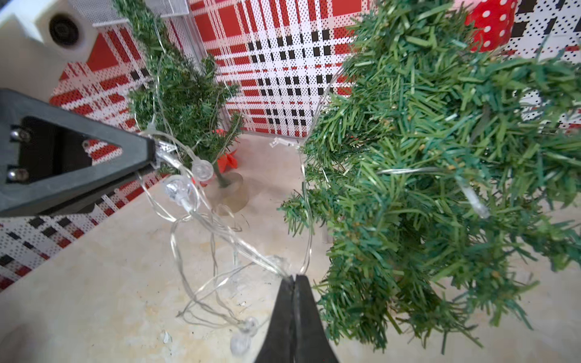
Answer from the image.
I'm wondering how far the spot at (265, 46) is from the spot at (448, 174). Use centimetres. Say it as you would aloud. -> Sixty-four centimetres
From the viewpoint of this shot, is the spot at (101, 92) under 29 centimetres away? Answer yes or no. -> No
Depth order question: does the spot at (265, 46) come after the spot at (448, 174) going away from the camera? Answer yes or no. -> Yes
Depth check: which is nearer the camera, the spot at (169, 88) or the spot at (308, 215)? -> The spot at (308, 215)
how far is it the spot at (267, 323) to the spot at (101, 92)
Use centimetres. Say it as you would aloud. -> Sixty-seven centimetres
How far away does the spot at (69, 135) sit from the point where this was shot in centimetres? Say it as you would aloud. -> Fourteen centimetres
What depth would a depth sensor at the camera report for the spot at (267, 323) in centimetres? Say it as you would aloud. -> Thirty centimetres
